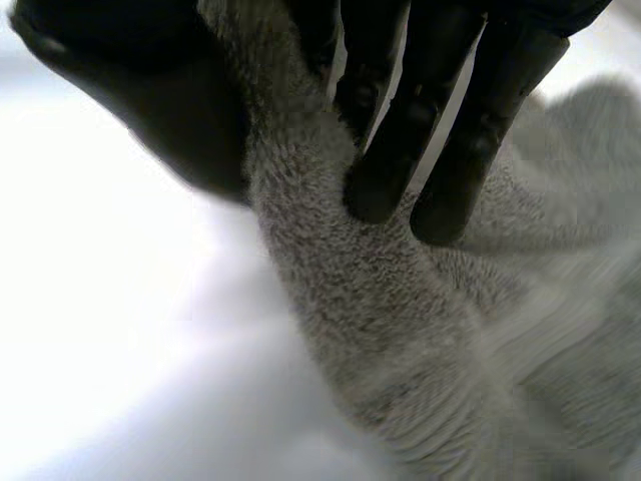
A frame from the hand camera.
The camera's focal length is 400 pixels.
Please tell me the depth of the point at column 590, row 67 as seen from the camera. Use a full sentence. The camera sees the point at column 590, row 67 at a depth of 17.0 in.
